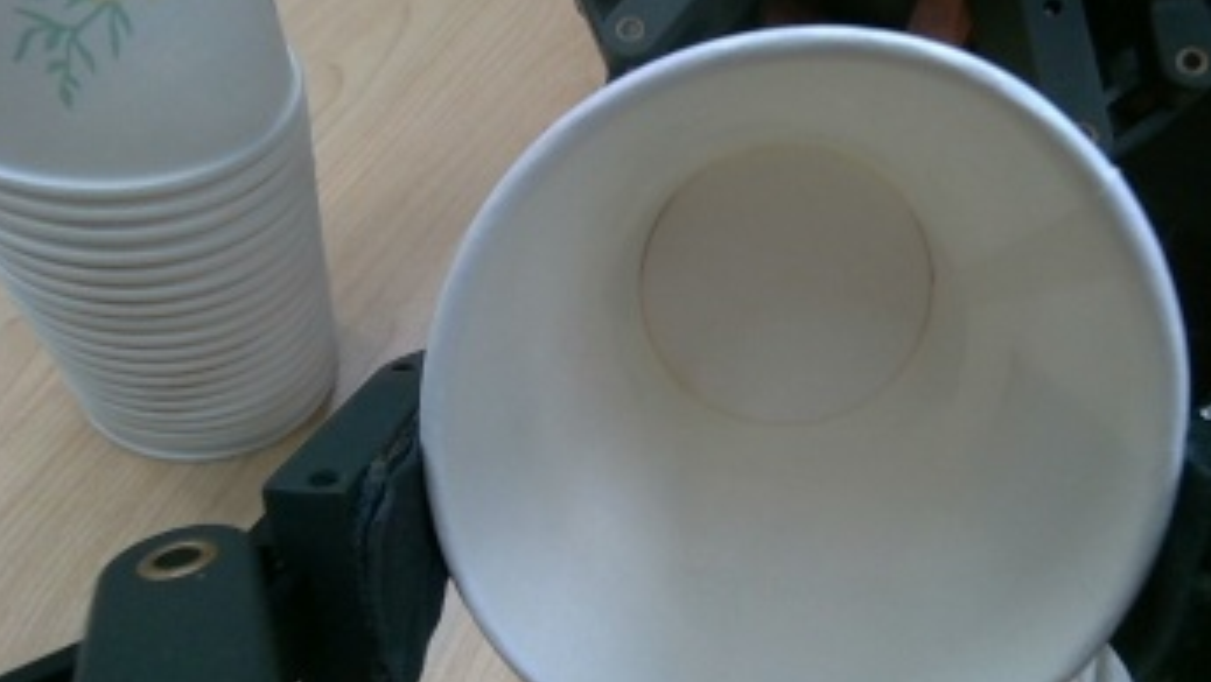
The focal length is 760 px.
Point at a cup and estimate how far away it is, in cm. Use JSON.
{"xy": [799, 396], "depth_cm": 15.0}
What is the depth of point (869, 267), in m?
0.132
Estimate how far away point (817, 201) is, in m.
0.126
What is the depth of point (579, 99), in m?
0.369
